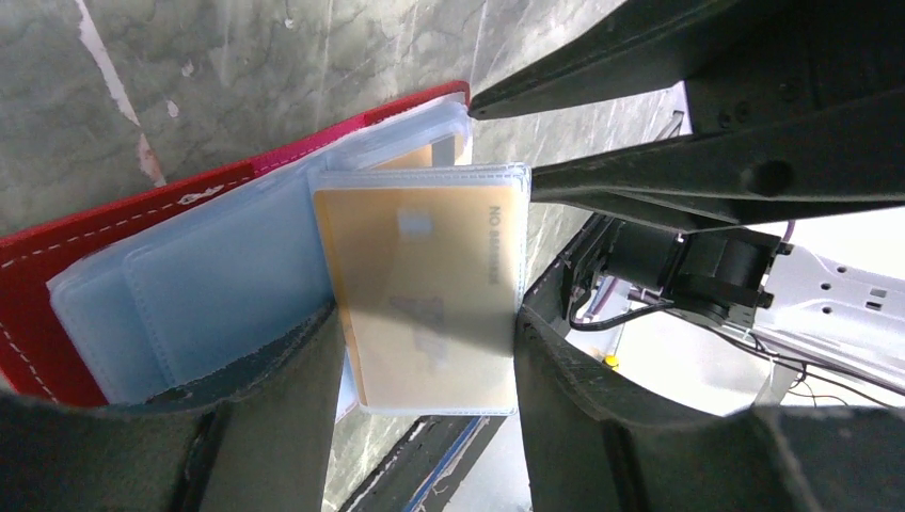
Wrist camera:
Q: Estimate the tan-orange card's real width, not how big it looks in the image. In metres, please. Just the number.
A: 0.054
